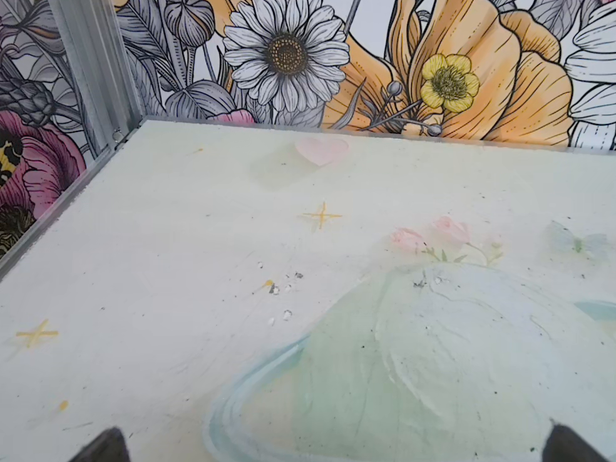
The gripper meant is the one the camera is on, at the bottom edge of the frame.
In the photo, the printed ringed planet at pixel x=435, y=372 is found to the right of the gripper.
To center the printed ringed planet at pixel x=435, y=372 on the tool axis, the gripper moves 6 cm right and 9 cm down.
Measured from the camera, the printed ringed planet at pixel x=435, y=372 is 24 cm away.
